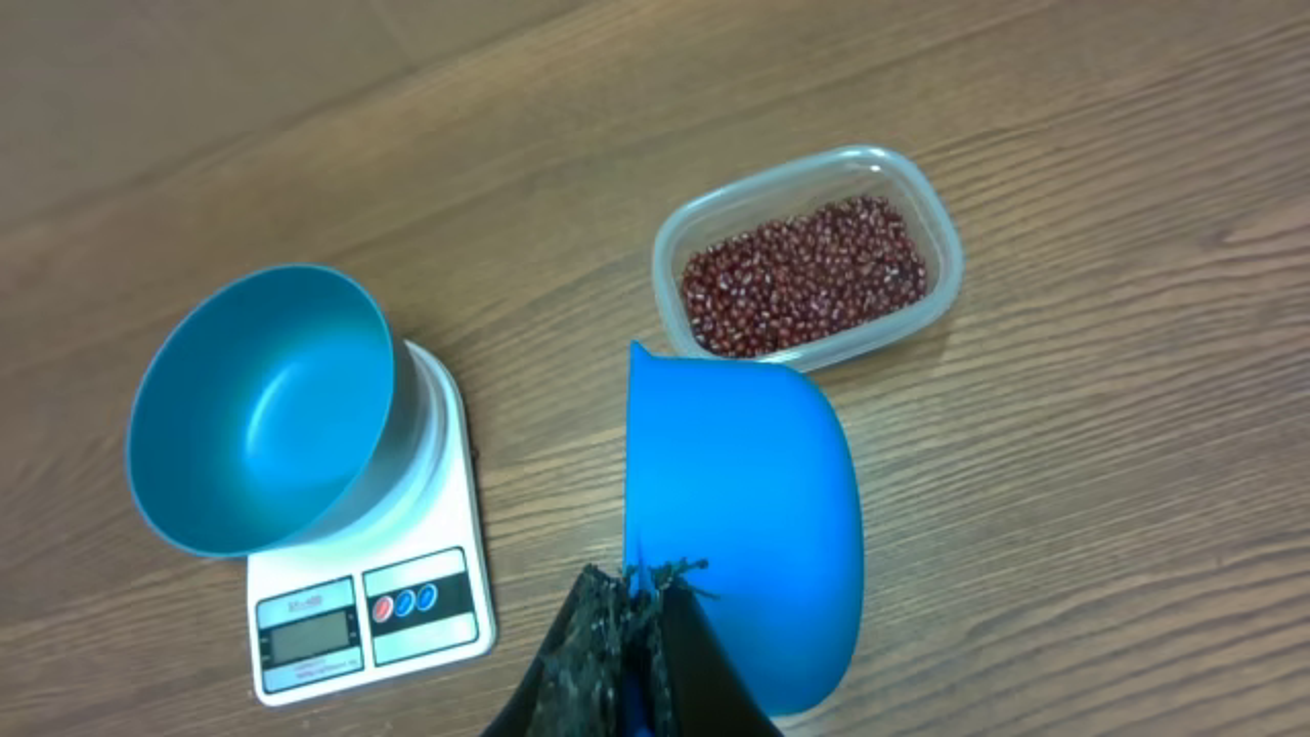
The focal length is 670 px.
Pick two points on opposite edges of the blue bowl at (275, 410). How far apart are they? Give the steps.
Physical size ≈ 17.0 cm
Edge pixels: (129, 483), (404, 346)
Apparent size = √((404 - 129)² + (483 - 346)²) = 307 px
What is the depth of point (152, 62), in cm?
51.8
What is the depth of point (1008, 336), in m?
0.395
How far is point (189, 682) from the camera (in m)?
0.421
